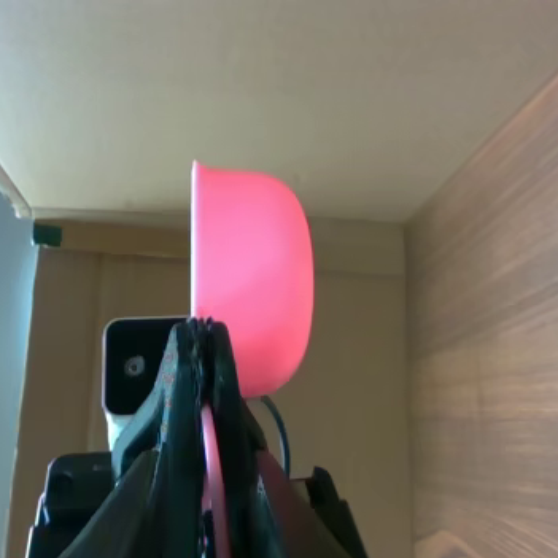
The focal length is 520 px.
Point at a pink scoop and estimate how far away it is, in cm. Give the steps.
Position in the image: (250, 224)
Edges: (251, 172), (251, 396)
Apparent size = 396 - 172 = 224 px
Actual size ~ 6.8 cm
Depth = focal length * actual size / apparent size = 520 * 6.8 / 224 = 15.8 cm
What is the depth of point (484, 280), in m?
0.71
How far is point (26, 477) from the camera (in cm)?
94.6
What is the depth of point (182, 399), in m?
0.10
